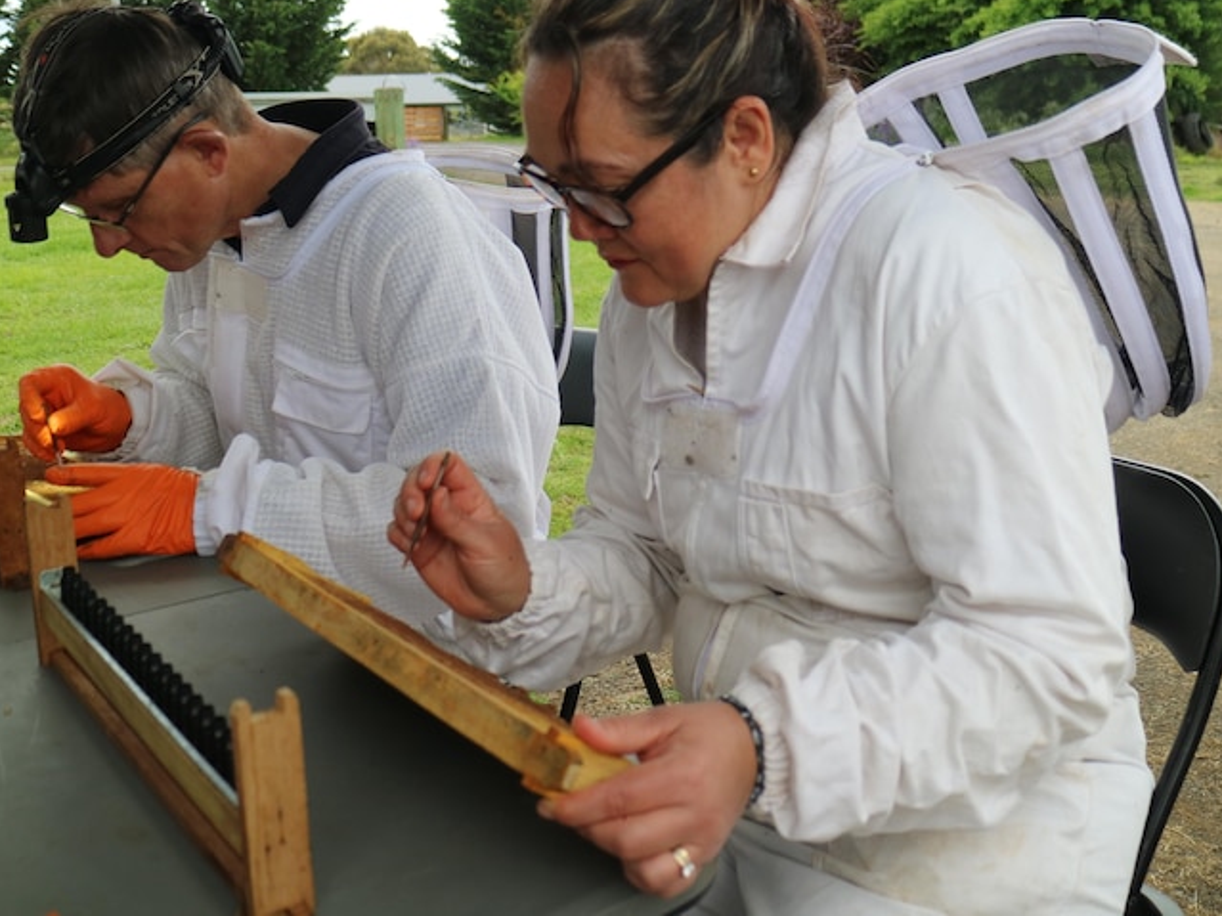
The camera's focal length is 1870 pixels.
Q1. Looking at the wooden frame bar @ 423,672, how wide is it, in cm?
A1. Probably around 3.1 cm.

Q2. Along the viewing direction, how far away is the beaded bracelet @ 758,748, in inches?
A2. That's 43.6 in.

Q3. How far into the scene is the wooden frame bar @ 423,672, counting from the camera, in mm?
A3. Close to 1052 mm.

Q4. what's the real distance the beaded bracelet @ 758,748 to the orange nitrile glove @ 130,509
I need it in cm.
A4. Just about 64.8 cm.

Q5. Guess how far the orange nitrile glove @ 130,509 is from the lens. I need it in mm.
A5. The camera is 1513 mm from the orange nitrile glove @ 130,509.

